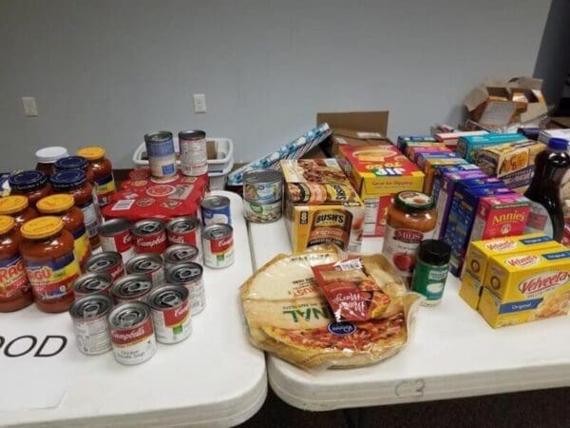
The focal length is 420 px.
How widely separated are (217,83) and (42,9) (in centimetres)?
103

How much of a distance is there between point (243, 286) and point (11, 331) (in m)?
0.47

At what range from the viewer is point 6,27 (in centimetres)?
240

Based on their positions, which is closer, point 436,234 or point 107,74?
point 436,234

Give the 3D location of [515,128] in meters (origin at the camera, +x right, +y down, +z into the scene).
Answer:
(1.29, -0.48, 2.38)

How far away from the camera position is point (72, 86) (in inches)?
102

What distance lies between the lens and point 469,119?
276cm

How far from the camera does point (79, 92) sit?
8.54 ft

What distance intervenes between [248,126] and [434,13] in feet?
4.36

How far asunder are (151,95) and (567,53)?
10.0 feet

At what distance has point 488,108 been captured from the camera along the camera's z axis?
8.31 feet

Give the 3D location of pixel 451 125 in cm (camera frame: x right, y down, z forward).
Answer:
(116, -62, 294)

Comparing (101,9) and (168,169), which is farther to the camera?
(101,9)

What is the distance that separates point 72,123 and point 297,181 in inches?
83.4

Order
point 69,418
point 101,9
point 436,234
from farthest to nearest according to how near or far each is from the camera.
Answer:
point 101,9, point 436,234, point 69,418

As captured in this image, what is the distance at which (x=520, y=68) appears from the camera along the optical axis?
110 inches

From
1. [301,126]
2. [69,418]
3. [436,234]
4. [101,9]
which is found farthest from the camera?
[301,126]

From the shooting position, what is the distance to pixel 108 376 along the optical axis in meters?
0.75

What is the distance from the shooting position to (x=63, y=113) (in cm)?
265

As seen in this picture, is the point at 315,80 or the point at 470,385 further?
the point at 315,80

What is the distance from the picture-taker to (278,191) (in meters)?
1.24

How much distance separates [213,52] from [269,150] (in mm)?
720

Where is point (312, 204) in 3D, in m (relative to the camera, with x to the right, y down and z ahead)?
(0.07, -0.02, 1.05)
